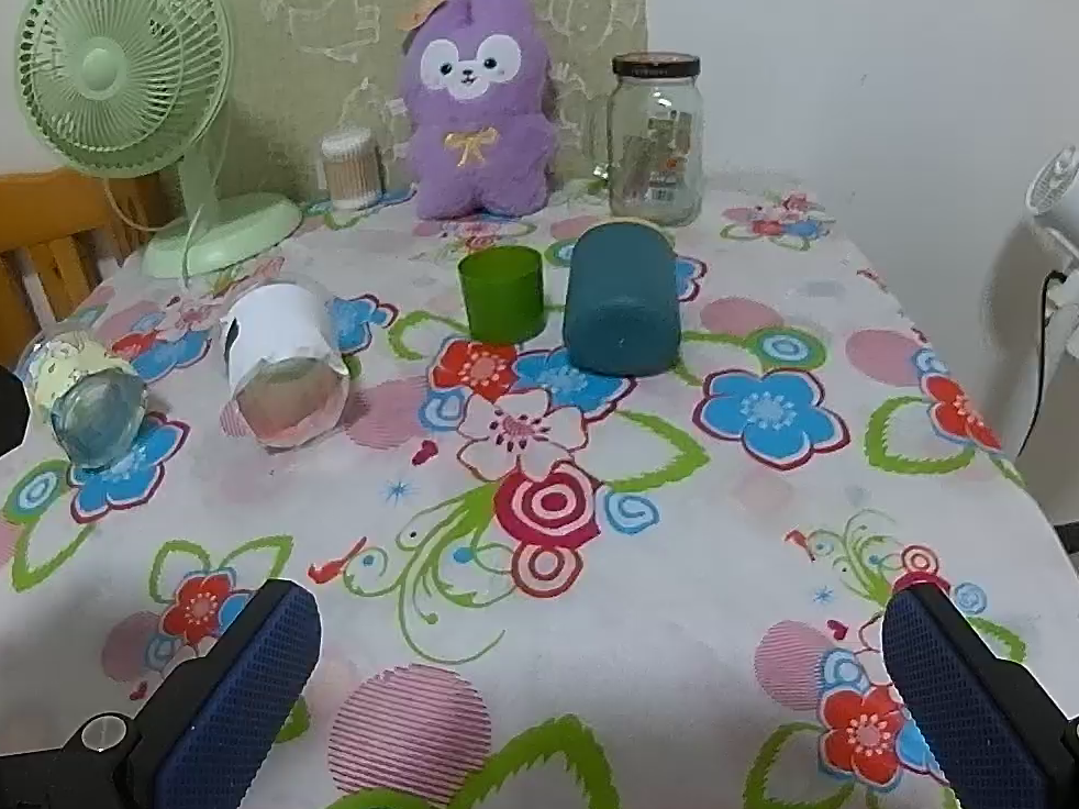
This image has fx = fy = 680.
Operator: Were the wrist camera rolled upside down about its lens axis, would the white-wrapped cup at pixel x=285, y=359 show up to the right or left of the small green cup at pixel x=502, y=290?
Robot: Right.
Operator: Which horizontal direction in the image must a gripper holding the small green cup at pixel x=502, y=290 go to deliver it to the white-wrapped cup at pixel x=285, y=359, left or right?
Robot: Left.
